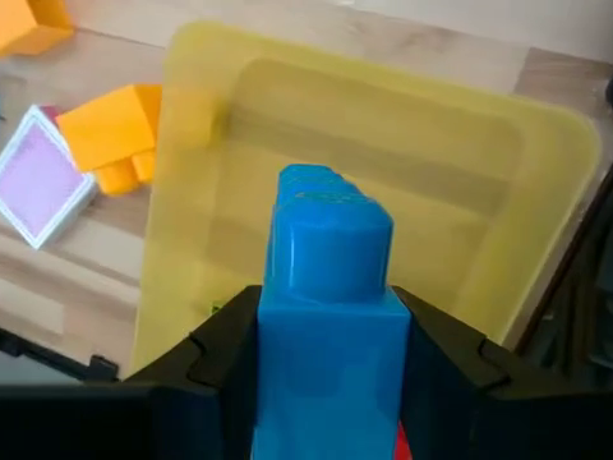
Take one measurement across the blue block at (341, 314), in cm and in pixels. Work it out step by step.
Real span ~ 3.0 cm
Edges: (258, 311), (409, 317)
Span in pixels = sqrt((409 - 258)**2 + (317 - 311)**2) = 151 px
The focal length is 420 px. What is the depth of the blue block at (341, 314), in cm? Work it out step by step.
Depth = focal length * real span / span in pixels = 420 * 3.0 / 151 = 8.3 cm
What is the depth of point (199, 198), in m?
0.285
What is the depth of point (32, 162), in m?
0.293
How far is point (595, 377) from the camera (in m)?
0.181
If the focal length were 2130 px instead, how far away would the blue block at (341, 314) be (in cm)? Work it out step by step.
Depth = focal length * real span / span in pixels = 2130 * 3.0 / 151 = 42.3 cm
